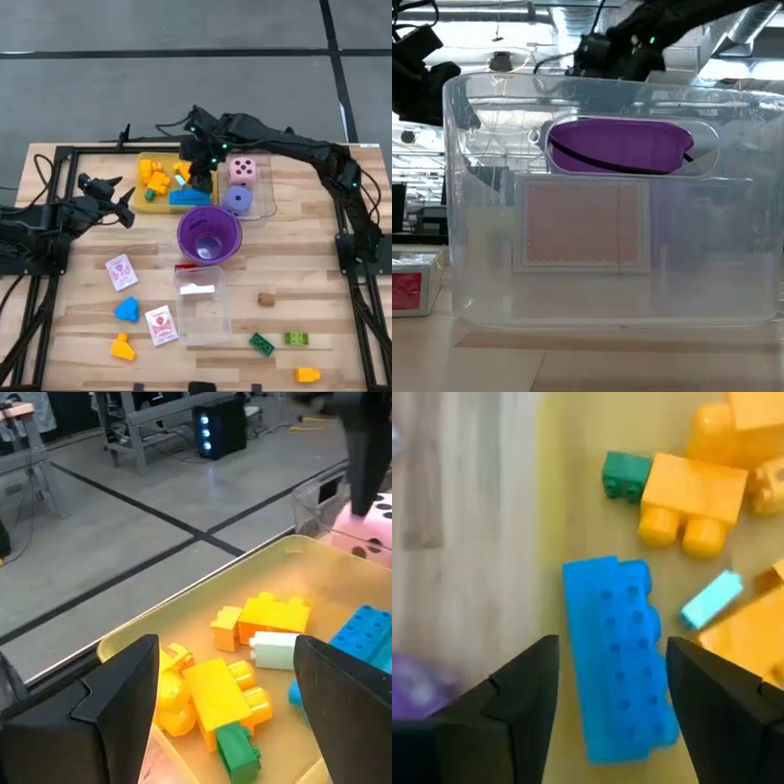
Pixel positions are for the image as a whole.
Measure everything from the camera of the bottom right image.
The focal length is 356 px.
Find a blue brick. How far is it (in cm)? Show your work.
Location: (619, 654)
Edge pixels: (604, 556), (635, 761)
Size in the image = √((635 - 604)² + (761 - 556)²) = 207 px
Real size ≈ 12.7 cm
Distance from the camera = focal length × real size / size in the image = 356 × 12.7 / 207 = 21.8 cm
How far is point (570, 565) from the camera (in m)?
0.239
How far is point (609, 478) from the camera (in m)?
0.248
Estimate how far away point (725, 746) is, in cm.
7.1
